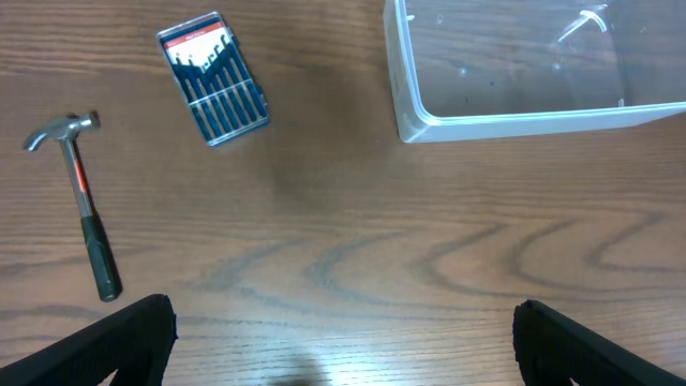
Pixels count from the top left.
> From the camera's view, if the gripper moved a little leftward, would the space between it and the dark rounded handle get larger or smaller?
Smaller
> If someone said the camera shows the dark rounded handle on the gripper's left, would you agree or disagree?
Agree
